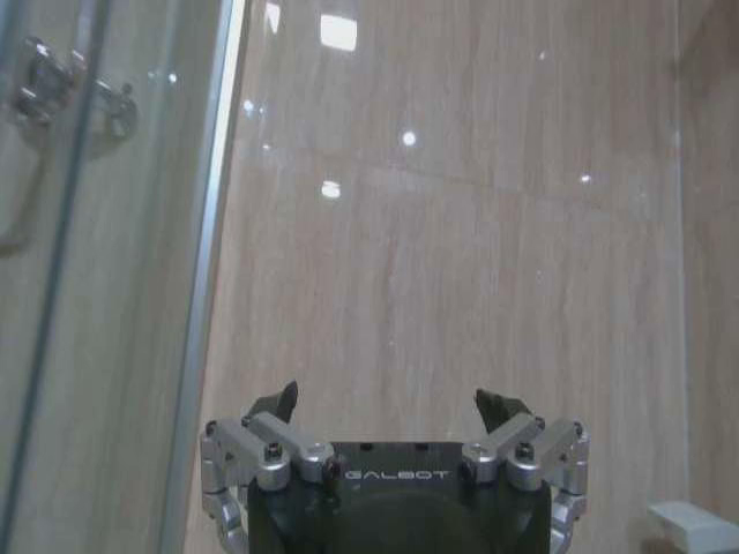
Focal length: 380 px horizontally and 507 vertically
- How far back is the spot at pixel (x=658, y=431) relative to the spot at pixel (x=671, y=519), as seen by the camera, in millimetres?
- 105 mm
- If I drew a straight line from the spot at pixel (x=590, y=402) to the spot at pixel (x=692, y=124), how long would it be, in millimetres?
- 588 mm
- Looking at this photo, what's the depth of the spot at pixel (x=692, y=124), in millimetres?
- 865 mm
- For the log: distance between the spot at pixel (x=282, y=302) and the spot at pixel (x=658, y=431), in millimetres?
- 773 mm
- which one closer to camera, the spot at pixel (x=574, y=171) or the spot at pixel (x=282, y=302)?
- the spot at pixel (x=282, y=302)
